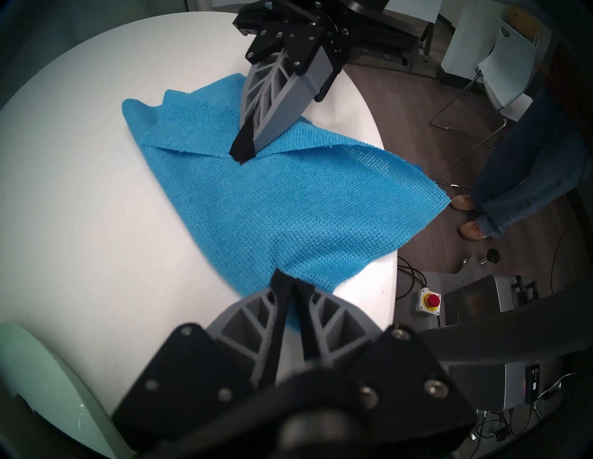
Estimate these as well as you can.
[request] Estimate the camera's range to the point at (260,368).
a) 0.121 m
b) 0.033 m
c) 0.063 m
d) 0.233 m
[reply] c
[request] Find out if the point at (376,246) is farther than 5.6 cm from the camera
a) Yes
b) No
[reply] a
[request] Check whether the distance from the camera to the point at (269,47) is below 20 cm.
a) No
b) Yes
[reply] b
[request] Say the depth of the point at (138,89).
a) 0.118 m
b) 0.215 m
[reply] b
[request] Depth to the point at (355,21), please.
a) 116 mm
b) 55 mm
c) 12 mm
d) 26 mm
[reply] a
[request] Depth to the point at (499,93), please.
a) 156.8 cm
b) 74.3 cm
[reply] b
